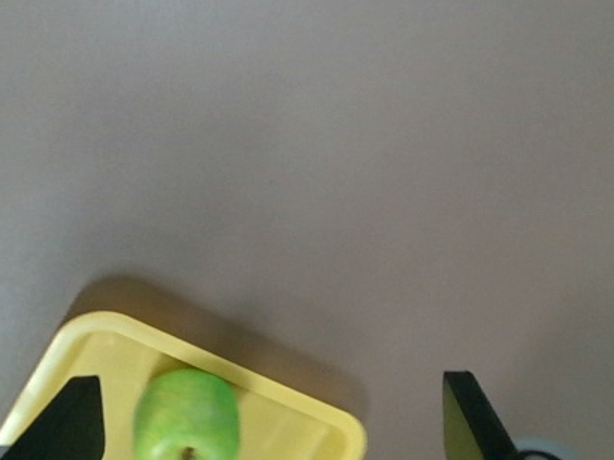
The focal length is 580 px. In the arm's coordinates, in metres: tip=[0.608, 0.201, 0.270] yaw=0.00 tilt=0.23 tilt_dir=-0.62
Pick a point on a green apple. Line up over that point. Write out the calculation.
Green apple: at (185, 414)
Going straight down, the gripper lands at: (221, 166)
Error right in the picture ≈ -0.036 m
Error up in the picture ≈ -0.158 m
Picture right, in the arm's axes = (cos(yaw), sin(yaw)) = (cos(0.00), sin(0.00)) = (1.000, 0.000)
Picture up, in the arm's axes = (-sin(yaw), cos(yaw)) = (0.000, 1.000)
Move = error right × picture right + error up × picture up = -0.036 × (1.000, 0.000) + (-0.158) × (0.000, 1.000) = (-0.036, -0.158) m
Goal = tip + move = (0.608, 0.201) + (-0.036, -0.158) = (0.572, 0.043) m
Length of the move = √((-0.036)² + (-0.158)²) = 0.162 m
Already lined up (within 0.02 m)? 0.162 ≥ 0.02, so no
